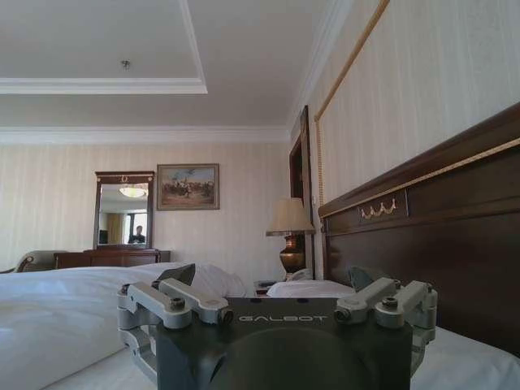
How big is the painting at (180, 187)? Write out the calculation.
Actual span ≈ 75.6 cm
Endpoints: (158, 187), (218, 187)
Span in pixels = 218 - 158 = 60 px
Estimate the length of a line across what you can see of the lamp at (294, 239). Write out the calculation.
Actual span ≈ 53.9 cm
Endpoints: (277, 203), (304, 260)
Span in pixels = √((304 - 277)² + (260 - 203)²) = 63 px
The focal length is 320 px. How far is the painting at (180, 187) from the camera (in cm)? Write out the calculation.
Depth = focal length × actual span / span in pixels = 320 × 75.6 / 60 = 403.2 cm
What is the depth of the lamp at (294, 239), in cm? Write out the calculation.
Depth = focal length × actual span / span in pixels = 320 × 53.9 / 63 = 273.8 cm
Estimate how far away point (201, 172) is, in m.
4.117
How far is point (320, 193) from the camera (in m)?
2.562
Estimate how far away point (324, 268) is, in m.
2.230
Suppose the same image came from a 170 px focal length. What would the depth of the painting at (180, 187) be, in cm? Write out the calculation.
Depth = focal length × actual span / span in pixels = 170 × 75.6 / 60 = 214.2 cm
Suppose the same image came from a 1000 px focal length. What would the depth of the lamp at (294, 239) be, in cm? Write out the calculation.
Depth = focal length × actual span / span in pixels = 1000 × 53.9 / 63 = 855.6 cm
